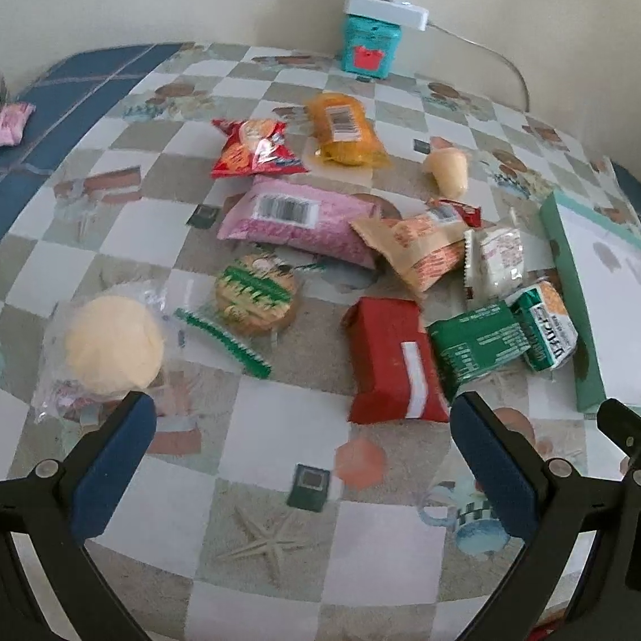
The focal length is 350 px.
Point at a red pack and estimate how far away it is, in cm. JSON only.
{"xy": [395, 374], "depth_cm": 17.5}
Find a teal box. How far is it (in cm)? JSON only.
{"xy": [370, 42], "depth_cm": 37.8}
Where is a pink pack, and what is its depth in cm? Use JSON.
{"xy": [282, 213], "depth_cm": 21.6}
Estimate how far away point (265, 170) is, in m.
0.26
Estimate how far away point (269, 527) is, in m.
0.15
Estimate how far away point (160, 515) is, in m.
0.15
